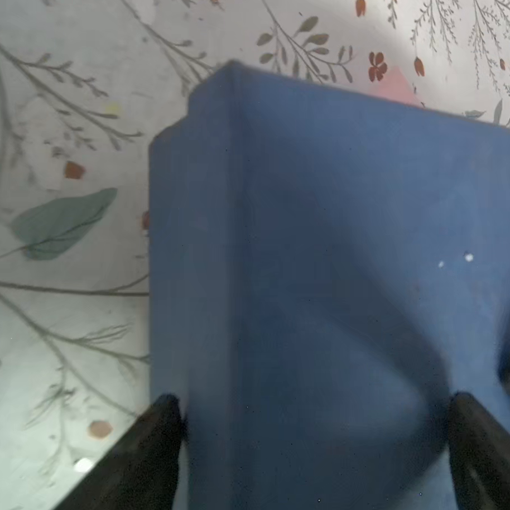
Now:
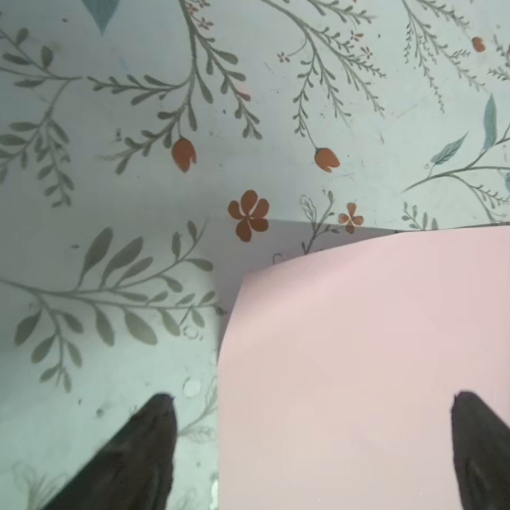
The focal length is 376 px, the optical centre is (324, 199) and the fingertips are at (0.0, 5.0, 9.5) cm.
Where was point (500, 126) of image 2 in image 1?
[501, 122]
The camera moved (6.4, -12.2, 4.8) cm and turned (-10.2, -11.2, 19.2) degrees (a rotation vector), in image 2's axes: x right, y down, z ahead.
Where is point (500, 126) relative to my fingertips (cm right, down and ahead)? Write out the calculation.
In image 1: (501, 122)
Lens distortion: small
Without the rotation = (501, 122) rotated by (10.2, 11.2, -19.2) degrees = (561, -45)
Shift in y = -45 − 126 = -171 px
Pixels from centre = -45 − 199 = -244 px
Depth = (focal length × move down − pixels from centre × move ahead) ÷ shift = (376 × (-12.2) − (-244) × 4.8) ÷ (-171) = (-4587.2 − (-1171.2)) ÷ (-171) = -3416 ÷ (-171) = 20.0 cm
Right of the camera ≈ 9.4 cm
Down from the camera ≈ -3.6 cm
From the fingertips = (right, down, depth) − fingertips = (9.4, -3.6, 20.0) − (0.0, 5.0, 9.5) = (9.4, -8.6, 10.5) cm
Between the fingers? no
